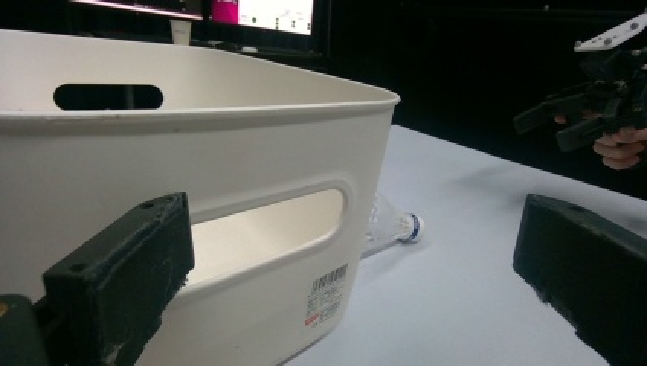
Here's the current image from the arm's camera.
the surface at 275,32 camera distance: 1.244 metres.
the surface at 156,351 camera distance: 0.113 metres.
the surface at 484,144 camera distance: 0.928 metres.
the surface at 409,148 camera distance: 0.604 metres.
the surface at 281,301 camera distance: 0.161 metres.
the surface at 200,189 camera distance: 0.108 metres.
